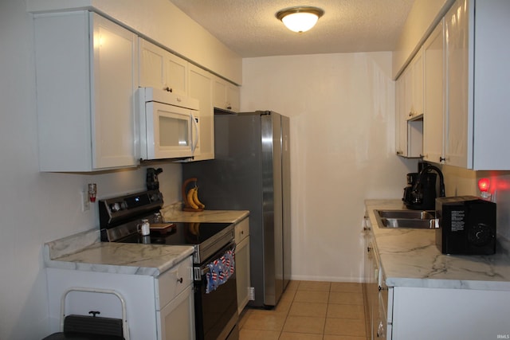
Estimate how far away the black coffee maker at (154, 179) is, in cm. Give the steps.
Opposite edges: (154, 168), (154, 190)
Actual size ≈ 17.2 cm
Size in the image = 190 − 168 = 22 px
Focal length ≈ 420 px
Depth = focal length × actual size / size in the image = 420 × 17.2 / 22 = 328.4 cm
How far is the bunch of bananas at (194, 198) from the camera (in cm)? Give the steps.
Opposite edges: (190, 188), (199, 210)
Actual size ≈ 20.7 cm
Size in the image = √((199 − 190)² + (210 − 188)²) = 24 px
Depth = focal length × actual size / size in the image = 420 × 20.7 / 24 = 362.2 cm
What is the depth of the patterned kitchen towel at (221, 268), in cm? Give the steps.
Opposite edges: (233, 249), (206, 293)
Actual size ≈ 33.5 cm
Size in the image = √((233 − 206)² + (293 − 249)²) = 52 px
Depth = focal length × actual size / size in the image = 420 × 33.5 / 52 = 270.6 cm
